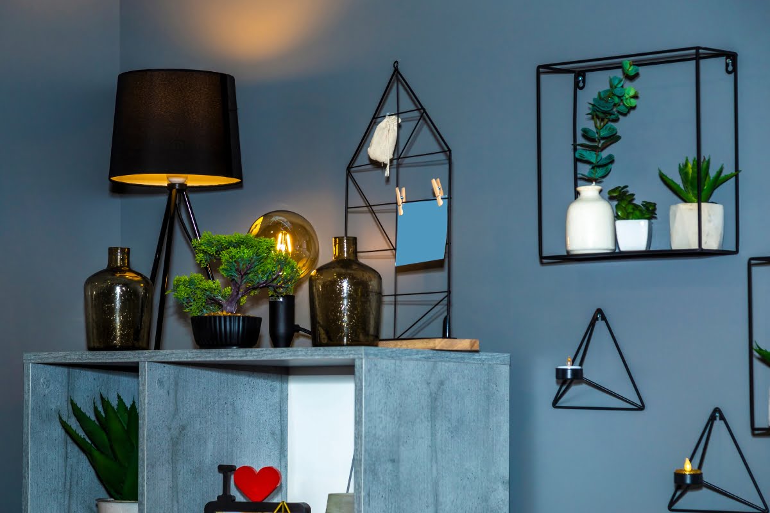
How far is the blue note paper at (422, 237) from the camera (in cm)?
309.9
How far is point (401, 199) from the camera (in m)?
3.147
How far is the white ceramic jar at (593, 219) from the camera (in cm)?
293.7
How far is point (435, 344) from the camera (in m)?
2.902
